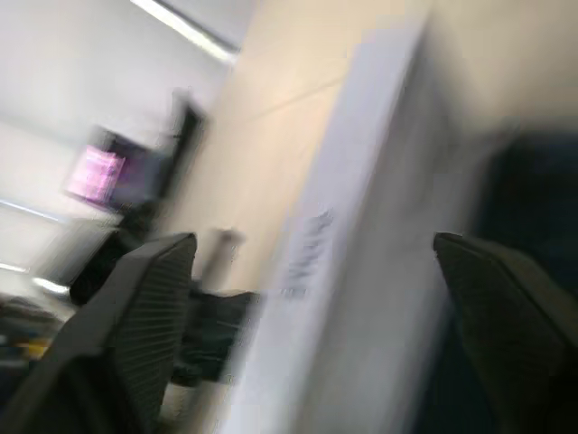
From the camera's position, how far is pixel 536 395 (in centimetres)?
6.2

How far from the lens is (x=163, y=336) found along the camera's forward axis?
75 millimetres

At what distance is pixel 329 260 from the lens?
0.388 feet

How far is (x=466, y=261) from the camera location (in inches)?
3.33

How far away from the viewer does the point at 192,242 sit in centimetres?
10.0

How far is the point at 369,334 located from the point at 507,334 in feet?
0.256

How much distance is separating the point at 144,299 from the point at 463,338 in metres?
0.074

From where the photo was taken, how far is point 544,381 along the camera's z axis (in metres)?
0.060

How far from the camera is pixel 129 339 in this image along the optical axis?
61 mm

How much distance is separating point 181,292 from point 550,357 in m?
0.076

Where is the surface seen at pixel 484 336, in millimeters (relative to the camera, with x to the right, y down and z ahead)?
(43, 26, 77)

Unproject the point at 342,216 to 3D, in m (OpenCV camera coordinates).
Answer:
(0.018, 0.000, 0.113)

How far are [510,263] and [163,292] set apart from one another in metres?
0.072

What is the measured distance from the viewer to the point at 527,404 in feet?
0.209

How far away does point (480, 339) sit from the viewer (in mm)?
79

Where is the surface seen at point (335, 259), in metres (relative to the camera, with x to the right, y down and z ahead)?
(0.017, 0.014, 0.118)
